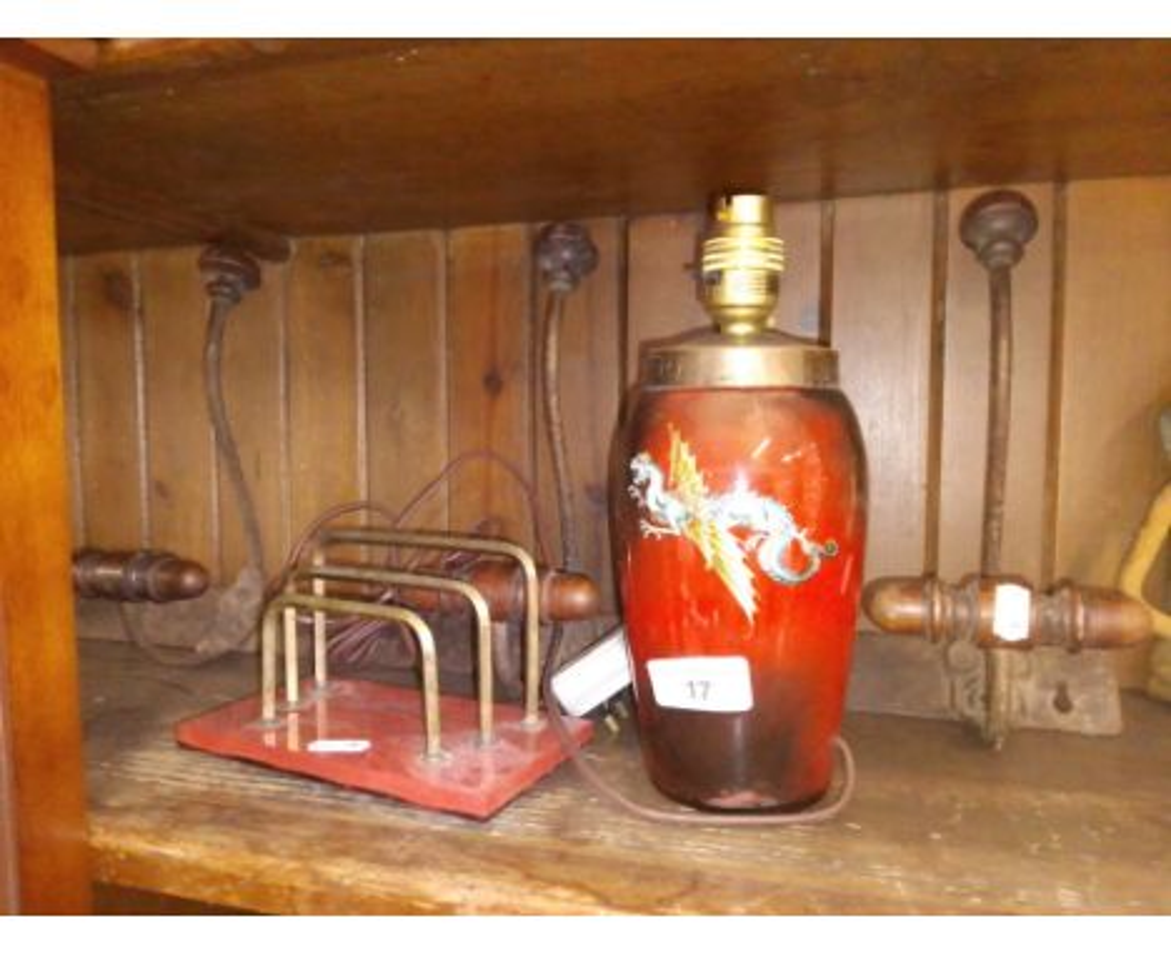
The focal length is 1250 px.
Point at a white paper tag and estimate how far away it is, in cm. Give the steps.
Position in the image: (701, 684)
Edges: (651, 679), (751, 689)
Apparent size = sqrt((751 - 651)^2 + (689 - 679)^2) = 100 px
Real size: about 4.3 cm
Depth = focal length * real size / apparent size = 1250 * 4.3 / 100 = 53.8 cm
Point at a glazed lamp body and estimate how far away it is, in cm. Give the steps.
Position in the image: (741, 586)
Edges: (736, 391), (741, 807)
Apparent size = sqrt((741 - 736)^2 + (807 - 391)^2) = 416 px
Real size: about 17.6 cm
Depth = focal length * real size / apparent size = 1250 * 17.6 / 416 = 52.9 cm
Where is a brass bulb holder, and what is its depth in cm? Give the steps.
Position in the image: (741, 264)
Edges: (739, 334), (744, 193)
Apparent size = sqrt((744 - 739)^2 + (334 - 193)^2) = 141 px
Real size: about 6.1 cm
Depth = focal length * real size / apparent size = 1250 * 6.1 / 141 = 54.1 cm
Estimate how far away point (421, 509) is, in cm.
78.3
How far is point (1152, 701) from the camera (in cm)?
66.9
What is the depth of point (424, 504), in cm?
78.1
